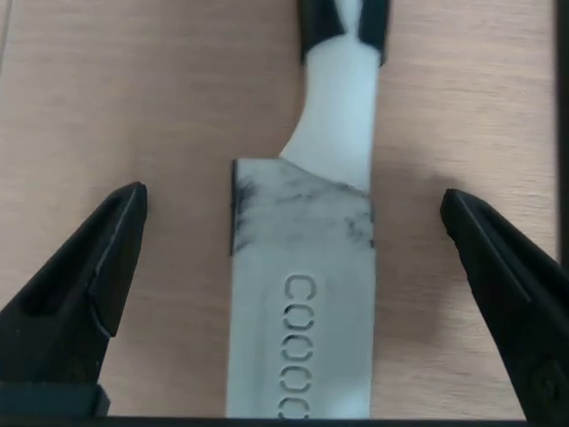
Prompt: Give the 3D distance separating the black-and-white handle at pixel (341, 18) and point (39, 204).
Response: ~127 mm

Prompt: Which one is closer up, point (96, 20) or the black-and-white handle at pixel (341, 18)?
Response: the black-and-white handle at pixel (341, 18)

Prompt: How far away does point (197, 68) sit from the point where this was shot?
Response: ~146 mm

Prompt: Report the depth value at point (161, 307).
Response: ~137 mm

Prompt: does point (213, 20) exceed 200 mm in distance from the camera
Reply YES or NO.
Response: NO

Prompt: At what distance from the camera does point (153, 225) appear?
Response: ~139 mm

Prompt: Report the point-to-point distance between point (197, 68) and point (96, 20).
Response: ~47 mm

